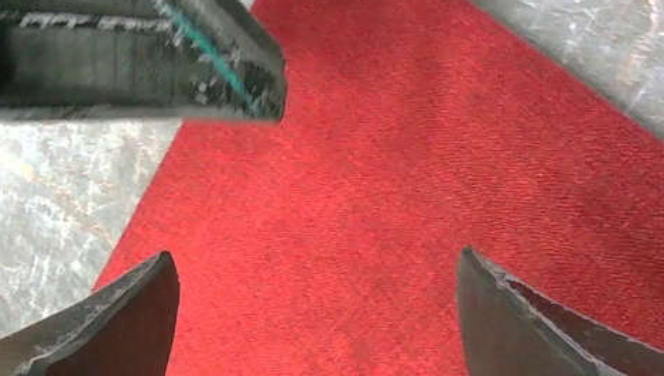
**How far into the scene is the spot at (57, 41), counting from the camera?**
Approximately 0.147 metres.

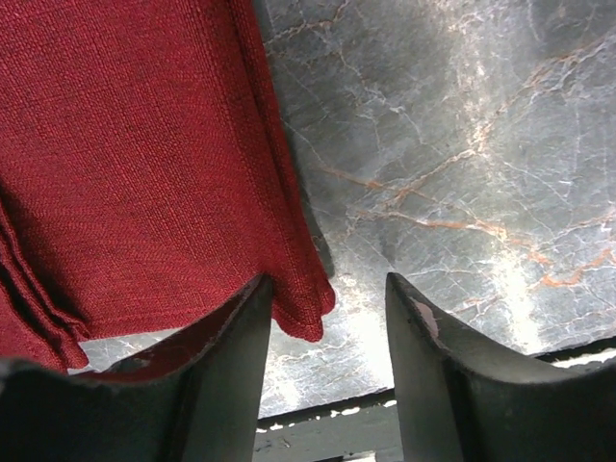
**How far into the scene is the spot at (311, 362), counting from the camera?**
Approximately 0.187 metres.

